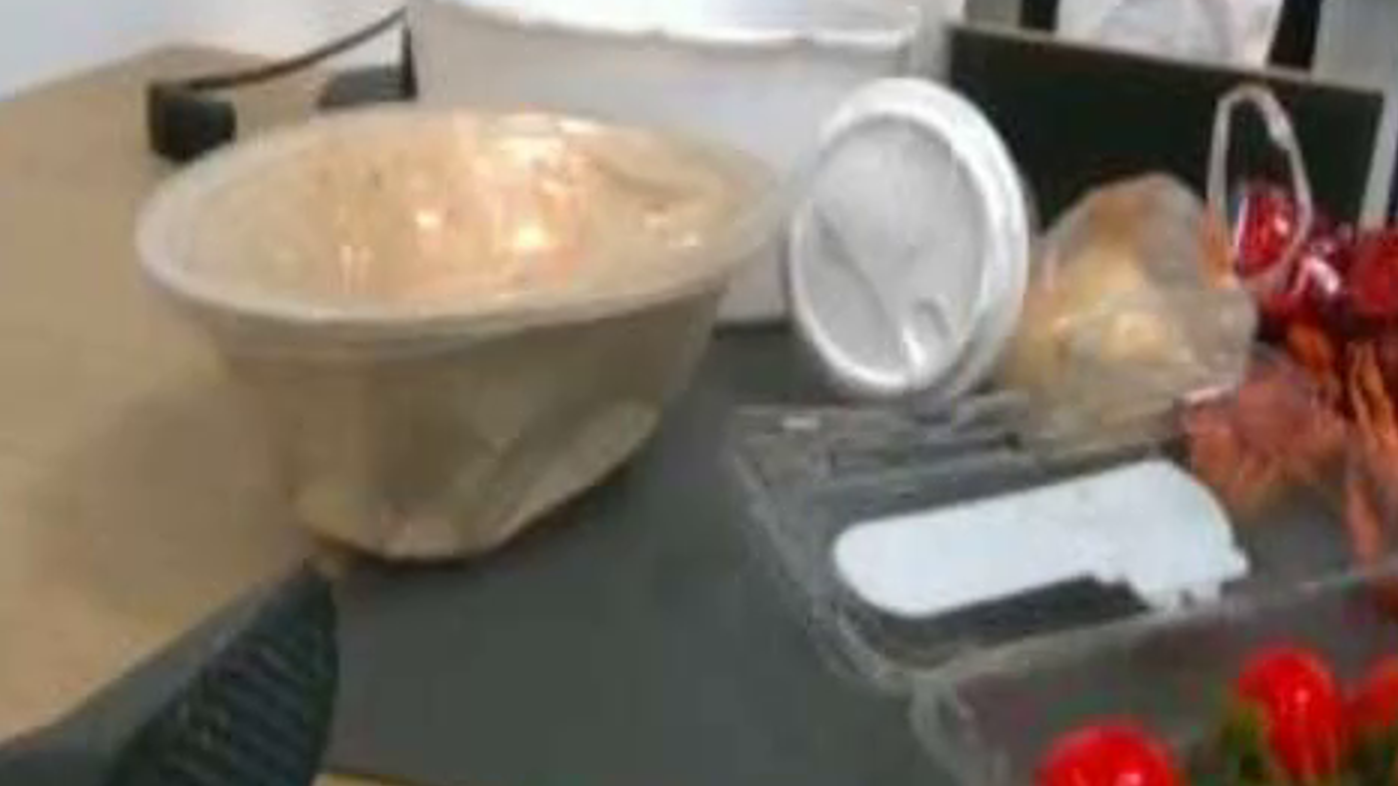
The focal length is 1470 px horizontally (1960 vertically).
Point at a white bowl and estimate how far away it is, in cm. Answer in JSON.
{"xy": [511, 388], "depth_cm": 33.9}
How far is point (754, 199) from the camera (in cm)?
43.2
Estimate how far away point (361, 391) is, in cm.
32.3
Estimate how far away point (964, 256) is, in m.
0.465
